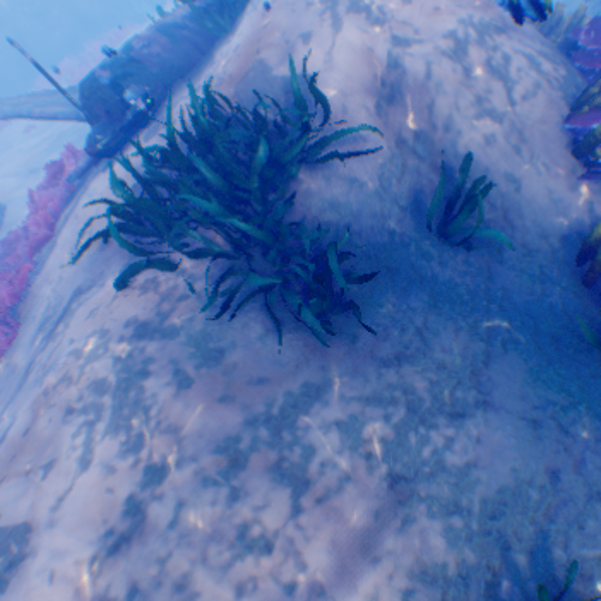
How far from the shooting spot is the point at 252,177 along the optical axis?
19.5 ft

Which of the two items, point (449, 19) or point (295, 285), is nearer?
point (295, 285)

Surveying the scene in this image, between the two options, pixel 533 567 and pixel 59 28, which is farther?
pixel 59 28

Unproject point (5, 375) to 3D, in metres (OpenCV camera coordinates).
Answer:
(-3.92, 1.05, 8.03)

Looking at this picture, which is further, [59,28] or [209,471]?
[59,28]

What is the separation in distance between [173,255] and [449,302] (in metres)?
3.12

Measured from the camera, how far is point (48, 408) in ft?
18.8

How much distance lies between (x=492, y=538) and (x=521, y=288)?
2.69 meters

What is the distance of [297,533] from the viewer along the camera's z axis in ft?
14.0

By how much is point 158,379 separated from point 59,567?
66.7 inches

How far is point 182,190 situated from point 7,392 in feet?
11.9

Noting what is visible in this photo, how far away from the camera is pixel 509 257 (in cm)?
600

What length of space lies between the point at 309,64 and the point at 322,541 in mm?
5384

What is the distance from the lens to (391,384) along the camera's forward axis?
5.26 meters

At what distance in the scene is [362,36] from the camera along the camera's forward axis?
6.62 metres

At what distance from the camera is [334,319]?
5.80 meters

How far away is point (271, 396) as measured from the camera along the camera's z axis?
5156 mm

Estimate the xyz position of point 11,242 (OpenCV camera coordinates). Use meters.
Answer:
(-5.68, -1.13, 11.93)

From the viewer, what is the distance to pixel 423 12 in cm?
689

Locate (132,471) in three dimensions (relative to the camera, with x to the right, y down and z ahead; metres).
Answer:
(-1.39, 1.47, 4.86)

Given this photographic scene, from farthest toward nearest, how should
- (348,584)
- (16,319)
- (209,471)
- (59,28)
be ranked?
(59,28) > (16,319) > (209,471) > (348,584)

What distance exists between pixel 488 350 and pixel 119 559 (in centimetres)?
380

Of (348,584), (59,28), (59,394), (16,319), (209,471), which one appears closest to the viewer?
(348,584)
